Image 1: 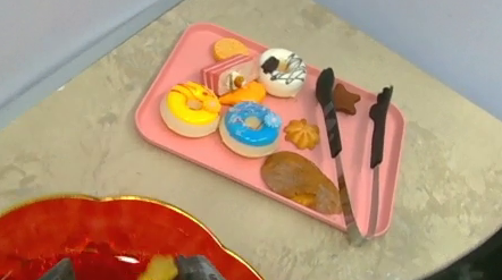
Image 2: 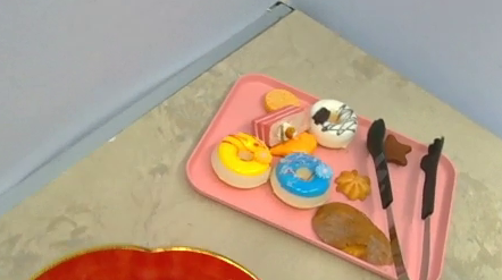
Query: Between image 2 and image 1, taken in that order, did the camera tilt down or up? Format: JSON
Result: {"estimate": "down"}
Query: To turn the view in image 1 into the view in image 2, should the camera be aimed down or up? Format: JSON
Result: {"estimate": "up"}
